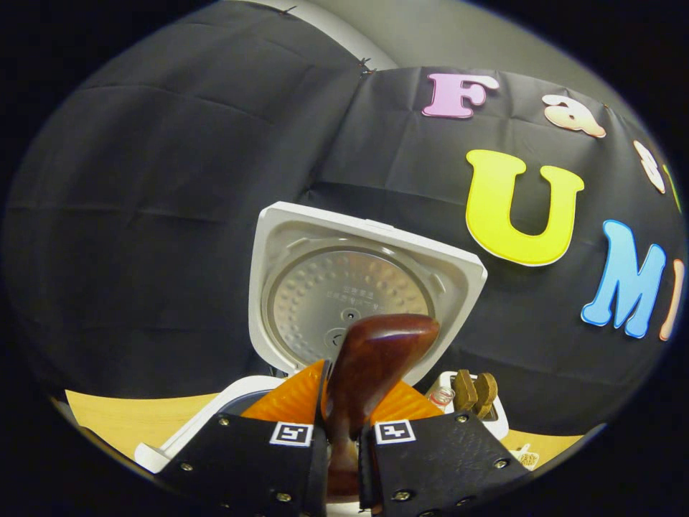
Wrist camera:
The distance of the point at column 456, row 212 from the dark brown wooden spoon at column 375, row 360 is about 58.7 centimeters.
The camera sees the dark brown wooden spoon at column 375, row 360 at a depth of 6.2 centimeters.
In terms of distance to the camera, between the point at column 474, row 372 and the point at column 178, row 375 the larger belongs to the point at column 178, row 375.
